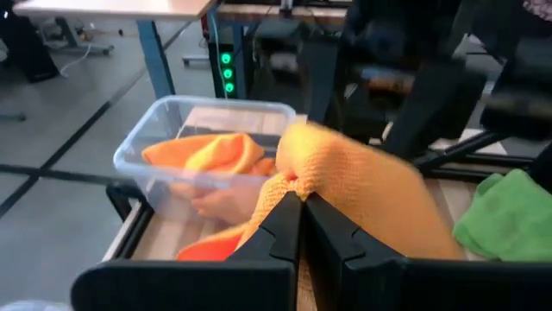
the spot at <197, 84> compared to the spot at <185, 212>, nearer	The spot at <185, 212>
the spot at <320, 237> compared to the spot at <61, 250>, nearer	The spot at <320, 237>
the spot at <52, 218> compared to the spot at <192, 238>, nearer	The spot at <192, 238>
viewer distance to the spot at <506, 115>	154 millimetres
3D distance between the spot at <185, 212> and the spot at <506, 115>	449 millimetres
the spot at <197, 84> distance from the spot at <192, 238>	2260 millimetres
